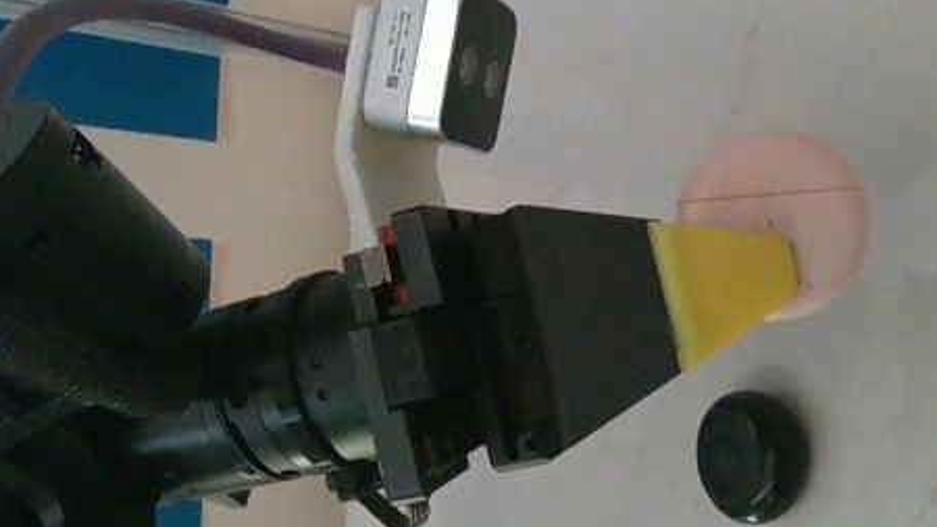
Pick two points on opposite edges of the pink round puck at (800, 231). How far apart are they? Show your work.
True size ≈ 4.7 cm
Edges: (720, 146), (847, 281)
Apparent size = sqrt((847 - 720)^2 + (281 - 146)^2) = 185 px
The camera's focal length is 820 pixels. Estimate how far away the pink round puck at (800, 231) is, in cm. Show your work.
Depth = focal length * true size / apparent size = 820 * 4.7 / 185 = 20.8 cm
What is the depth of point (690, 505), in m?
0.354
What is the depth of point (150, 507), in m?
0.244
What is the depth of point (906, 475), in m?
0.261
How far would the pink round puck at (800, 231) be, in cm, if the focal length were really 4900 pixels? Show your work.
Depth = focal length * true size / apparent size = 4900 * 4.7 / 185 = 124.5 cm
